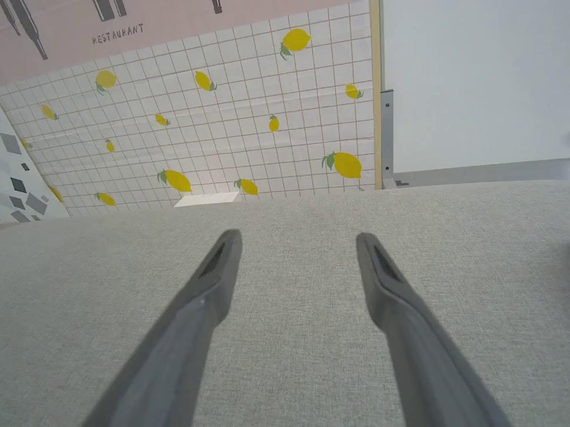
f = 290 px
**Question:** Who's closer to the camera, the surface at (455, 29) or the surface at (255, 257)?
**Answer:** The surface at (255, 257) sits closer.

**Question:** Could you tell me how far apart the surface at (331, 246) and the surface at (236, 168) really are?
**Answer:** Close to 732 mm.

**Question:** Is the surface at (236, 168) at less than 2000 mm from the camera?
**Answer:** Yes

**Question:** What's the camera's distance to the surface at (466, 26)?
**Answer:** Approximately 808 mm.

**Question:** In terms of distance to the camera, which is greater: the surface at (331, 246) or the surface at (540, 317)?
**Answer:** Looks like the surface at (331, 246).

